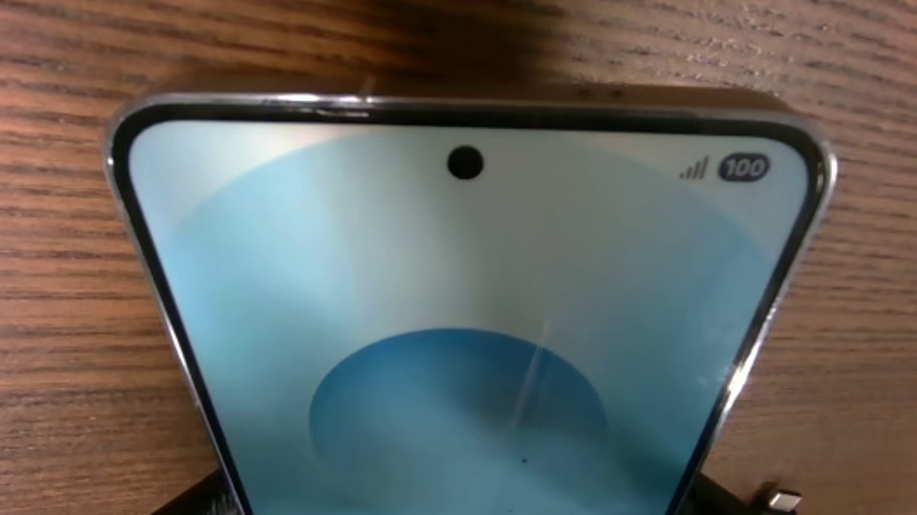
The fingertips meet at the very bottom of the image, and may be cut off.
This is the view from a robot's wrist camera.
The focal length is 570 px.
Using the camera on my hand, how far up or down is the phone seen at x=468, y=275 from where I point in cm? Use signs: + is up.

4.7

Which way, and how far, should the hand shift sideways to be centered on the phone seen at x=468, y=275 in cm? Count right as positive.

0.2

